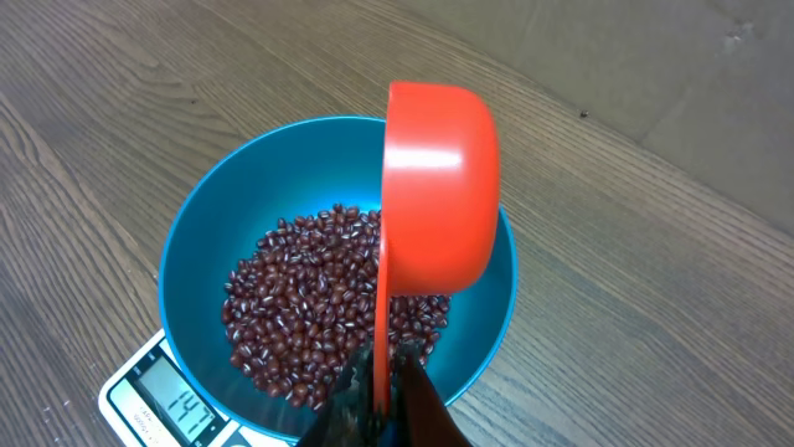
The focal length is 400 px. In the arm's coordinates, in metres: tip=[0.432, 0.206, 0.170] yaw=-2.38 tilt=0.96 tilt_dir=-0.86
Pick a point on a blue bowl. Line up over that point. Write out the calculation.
Blue bowl: pixel (199, 255)
Spot straight below the gripper: (373, 423)
Offset right in the picture ≈ -0.095 m
Offset up in the picture ≈ 0.071 m
Picture right, in the arm's axes = (cos(yaw), sin(yaw)) = (cos(-2.38), sin(-2.38)) = (-0.724, -0.690)
Picture up, in the arm's axes = (-sin(yaw), cos(yaw)) = (0.690, -0.724)
Move = offset right × picture right + offset up × picture up = -0.095 × (-0.724, -0.690) + 0.071 × (0.690, -0.724) = (0.118, 0.014) m
Target = tip + move = (0.432, 0.206) + (0.118, 0.014) = (0.550, 0.220) m
Distance to move = √(0.118² + 0.014²) = 0.119 m
Lined up before the move (within 0.02 m)? 0.119 ≥ 0.02, so no
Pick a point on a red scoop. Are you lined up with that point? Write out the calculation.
Red scoop: pixel (437, 186)
Spot straight below the gripper: (373, 423)
Offset right in the picture ≈ 0.008 m
Offset up in the picture ≈ 0.037 m
Picture right, in the arm's axes = (cos(yaw), sin(yaw)) = (cos(-2.38), sin(-2.38)) = (-0.724, -0.690)
Picture up, in the arm's axes = (-sin(yaw), cos(yaw)) = (0.690, -0.724)
Move = offset right × picture right + offset up × picture up = 0.008 × (-0.724, -0.690) + 0.037 × (0.690, -0.724) = (0.020, -0.032) m
Target = tip + move = (0.432, 0.206) + (0.020, -0.032) = (0.452, 0.174) m
Distance to move = √(0.020² + (-0.032)²) = 0.038 m
Lined up (within 0.02 m)? 0.038 ≥ 0.02, so no
